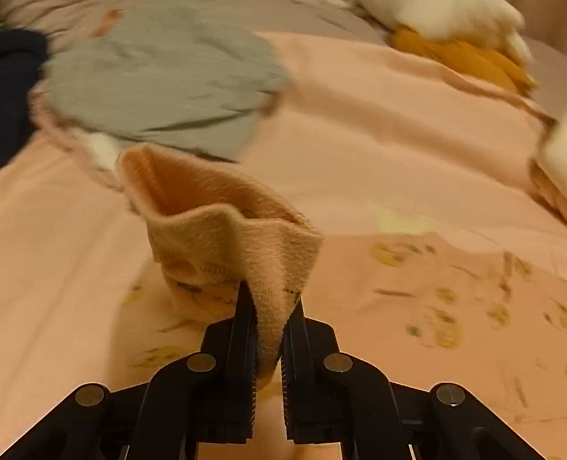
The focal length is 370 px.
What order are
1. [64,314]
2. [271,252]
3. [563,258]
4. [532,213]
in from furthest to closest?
[532,213] > [563,258] > [64,314] > [271,252]

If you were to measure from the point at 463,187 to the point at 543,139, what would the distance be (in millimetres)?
183

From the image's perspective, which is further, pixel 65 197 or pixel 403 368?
pixel 65 197

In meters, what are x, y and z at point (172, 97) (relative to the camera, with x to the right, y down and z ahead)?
(-0.119, -0.141, 0.359)

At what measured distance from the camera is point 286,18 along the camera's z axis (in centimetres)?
59.6

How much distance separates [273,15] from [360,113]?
0.306 metres

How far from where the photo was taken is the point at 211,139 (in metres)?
0.372

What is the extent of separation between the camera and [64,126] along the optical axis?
334 millimetres

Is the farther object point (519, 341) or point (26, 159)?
point (26, 159)

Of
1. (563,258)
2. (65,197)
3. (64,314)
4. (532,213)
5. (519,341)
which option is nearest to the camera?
(64,314)

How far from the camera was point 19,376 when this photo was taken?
195 mm

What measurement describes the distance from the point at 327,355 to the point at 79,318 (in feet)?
0.761

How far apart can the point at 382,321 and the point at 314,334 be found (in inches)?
8.20

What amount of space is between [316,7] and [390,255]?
61.2 centimetres

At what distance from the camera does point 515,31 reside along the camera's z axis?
496mm

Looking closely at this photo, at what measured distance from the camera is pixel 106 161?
32.1 cm

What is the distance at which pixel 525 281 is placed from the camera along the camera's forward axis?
0.337m

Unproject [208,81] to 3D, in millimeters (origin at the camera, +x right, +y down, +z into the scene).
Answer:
(-85, -168, 383)

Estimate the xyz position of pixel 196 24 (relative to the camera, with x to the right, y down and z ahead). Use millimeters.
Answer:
(-108, -254, 392)

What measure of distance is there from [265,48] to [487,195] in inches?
13.73

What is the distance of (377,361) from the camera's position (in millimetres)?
253

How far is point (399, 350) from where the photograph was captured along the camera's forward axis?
0.261 meters

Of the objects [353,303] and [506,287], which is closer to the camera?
[353,303]
